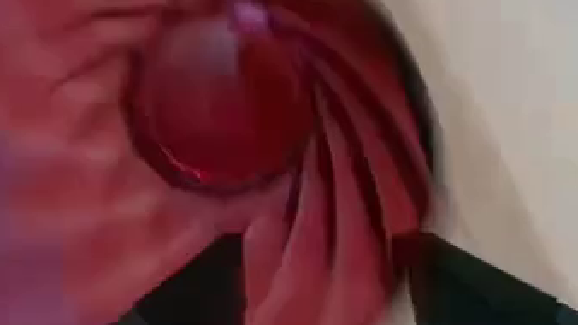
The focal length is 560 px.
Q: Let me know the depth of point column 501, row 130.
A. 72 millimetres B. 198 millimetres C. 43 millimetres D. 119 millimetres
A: B.
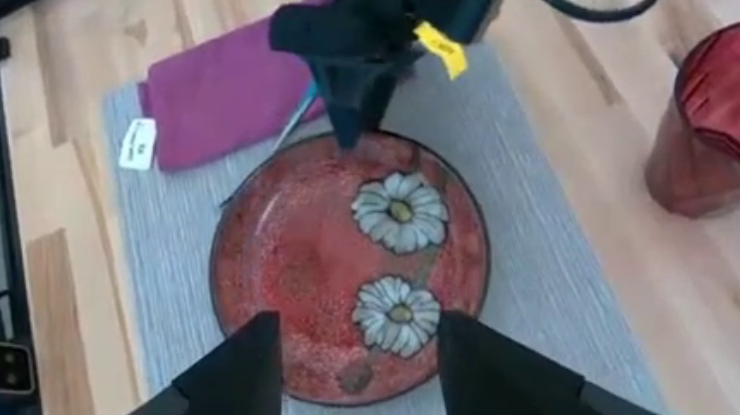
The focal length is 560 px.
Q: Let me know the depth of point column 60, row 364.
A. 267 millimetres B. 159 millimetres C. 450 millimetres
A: C.
